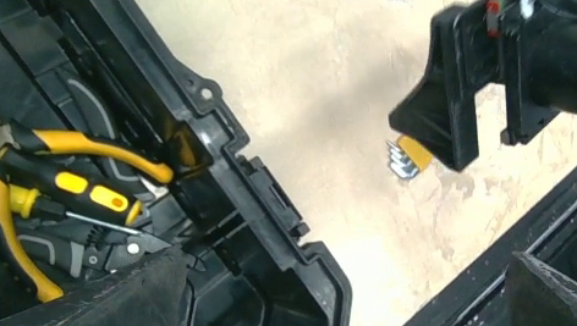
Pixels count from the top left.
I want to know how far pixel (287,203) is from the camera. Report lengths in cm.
31 centimeters
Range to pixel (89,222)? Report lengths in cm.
35 centimeters
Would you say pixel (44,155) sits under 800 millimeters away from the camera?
yes
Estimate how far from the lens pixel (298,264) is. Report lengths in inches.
12 inches
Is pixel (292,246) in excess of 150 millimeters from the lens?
yes
